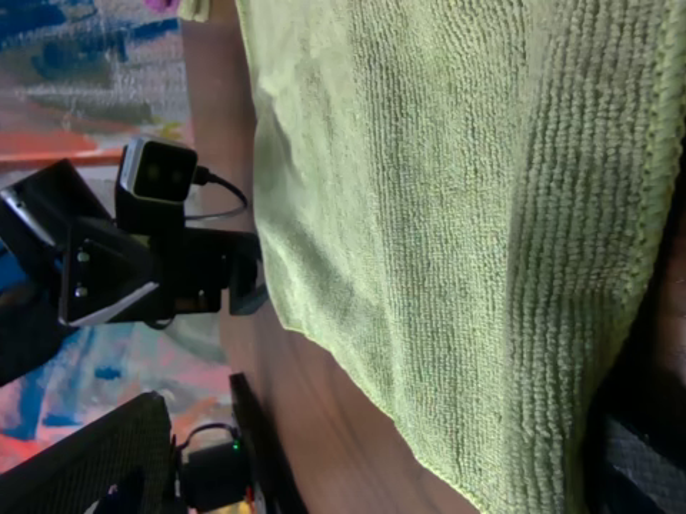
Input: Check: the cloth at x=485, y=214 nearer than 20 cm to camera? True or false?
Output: True
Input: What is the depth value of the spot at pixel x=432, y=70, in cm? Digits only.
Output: 12.3
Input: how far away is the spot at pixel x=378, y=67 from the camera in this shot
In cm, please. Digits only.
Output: 14.3
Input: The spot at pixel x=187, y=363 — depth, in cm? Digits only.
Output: 129.5
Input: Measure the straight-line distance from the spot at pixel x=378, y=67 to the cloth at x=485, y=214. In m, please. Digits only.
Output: 0.062
